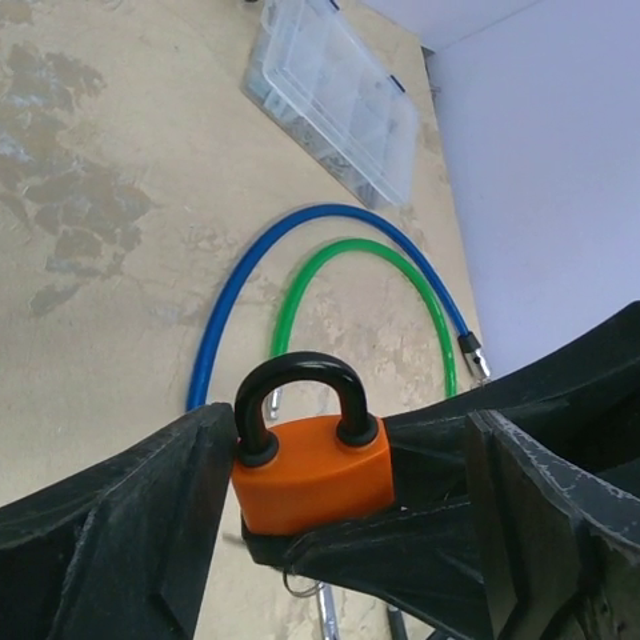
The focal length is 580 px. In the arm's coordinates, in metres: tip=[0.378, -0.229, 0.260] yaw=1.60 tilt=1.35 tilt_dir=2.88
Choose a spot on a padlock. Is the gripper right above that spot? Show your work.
Padlock: at (312, 474)
Going straight down, the gripper lands at: (348, 417)
Offset right in the image ≈ -0.001 m
Offset up in the image ≈ -0.013 m
Image right, in the arm's axes = (cos(yaw), sin(yaw)) = (cos(1.60), sin(1.60)) = (-0.029, 1.000)
Image up, in the arm's axes = (-sin(yaw), cos(yaw)) = (-1.000, -0.029)
Move = offset right × image right + offset up × image up = -0.001 × (-0.029, 1.000) + (-0.013) × (-1.000, -0.029) = (0.013, -0.001) m
New position = tip + move = (0.378, -0.229) + (0.013, -0.001) = (0.391, -0.230) m
Length of the move = √(0.013² + (-0.001)²) = 0.013 m
Lined up (within 0.02 m)? 0.013 < 0.02, so yes
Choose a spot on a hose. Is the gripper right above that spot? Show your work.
Hose: at (347, 246)
Going straight down, the gripper lands at: (348, 417)
Offset right in the image ≈ 0.271 m
Offset up in the image ≈ 0.242 m
Image right, in the arm's axes = (cos(yaw), sin(yaw)) = (cos(1.60), sin(1.60)) = (-0.029, 1.000)
Image up, in the arm's axes = (-sin(yaw), cos(yaw)) = (-1.000, -0.029)
Move = offset right × image right + offset up × image up = 0.271 × (-0.029, 1.000) + 0.242 × (-1.000, -0.029) = (-0.250, 0.264) m
New position = tip + move = (0.378, -0.229) + (-0.250, 0.264) = (0.128, 0.035) m
Length of the move = √((-0.250)² + 0.264²) = 0.364 m
Lined up (within 0.02 m)? 0.364 ≥ 0.02, so no
